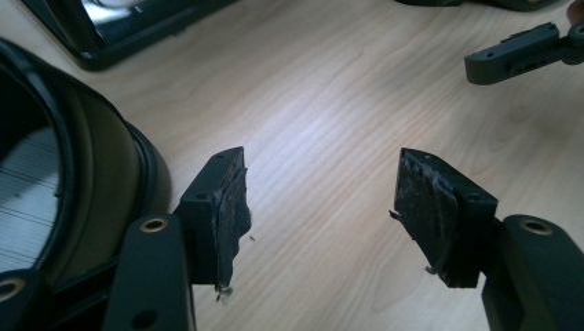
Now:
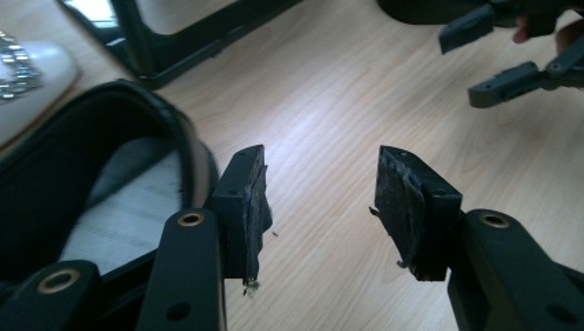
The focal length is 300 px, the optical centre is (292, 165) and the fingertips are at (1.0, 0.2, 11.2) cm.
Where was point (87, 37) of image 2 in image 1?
[18, 6]
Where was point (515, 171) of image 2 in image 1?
[535, 174]
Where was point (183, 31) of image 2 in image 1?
[138, 2]
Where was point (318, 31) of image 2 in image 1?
[303, 9]
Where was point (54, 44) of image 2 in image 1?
out of view
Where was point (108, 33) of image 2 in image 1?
[40, 0]
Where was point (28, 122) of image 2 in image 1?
out of view
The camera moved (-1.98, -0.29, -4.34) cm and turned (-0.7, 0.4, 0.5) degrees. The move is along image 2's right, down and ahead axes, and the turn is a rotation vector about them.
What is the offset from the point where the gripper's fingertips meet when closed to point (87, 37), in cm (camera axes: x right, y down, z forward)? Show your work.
Same point in image 1: (18, 6)
Lens distortion: small
Without the rotation = (18, 6) rotated by (0.7, -0.4, -0.5) degrees = (11, 3)
Shift in x = 11 - 87 = -76 px
Pixels from centre = 11 - 292 = -281 px
Depth = (focal length × move right - pixels from centre × move ahead) / shift = (300 × (-1.98) - (-281) × (-4.34)) / (-76) = (-594 - 1219.54) / (-76) = -1813.54 / (-76) = 23.9 cm
Right of the camera = (x - centre x) × depth / focal length = (87 - 292) × 23.9 / 300 = -16.3 cm
Down from the camera = (y - centre y) × depth / focal length = (37 - 165) × 23.9 / 300 = -10.2 cm
Offset = (right, down, depth) - fingertips = (-16.3, -10.2, 23.9) - (1.0, 0.2, 11.2) = (-17.3, -10.4, 12.7) cm
Would the fingertips close on that exact spot? no
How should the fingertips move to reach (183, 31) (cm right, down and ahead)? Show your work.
Same point in image 1: (138, 2)
Lens distortion: small
Without the rotation = (138, 2) rotated by (0.7, -0.4, -0.5) degrees = (133, -2)
Shift in x = 133 - 183 = -50 px
Pixels from centre = 133 - 292 = -159 px
Depth = (focal length × move right - pixels from centre × move ahead) / shift = (300 × (-1.98) - (-159) × (-4.34)) / (-50) = (-594 - 690.06) / (-50) = -1284.06 / (-50) = 25.7 cm
Right of the camera ≈ -9.3 cm
Down from the camera ≈ -11.6 cm
Offset = (right, down, depth) - fingertips = (-9.3, -11.6, 25.7) - (1.0, 0.2, 11.2) = (-10.3, -11.8, 14.5) cm
Would the fingertips close on that exact spot? no
